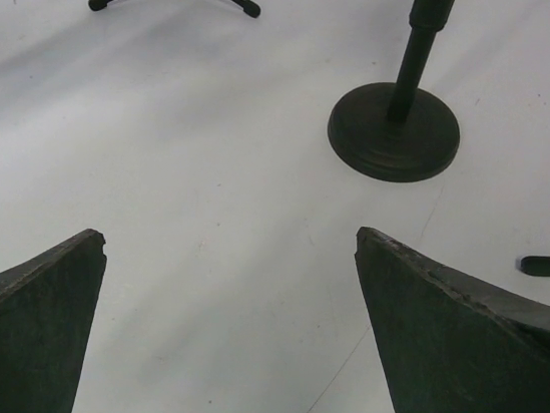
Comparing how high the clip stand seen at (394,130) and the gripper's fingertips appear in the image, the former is higher.
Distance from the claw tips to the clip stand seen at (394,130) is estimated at 26.0 cm.
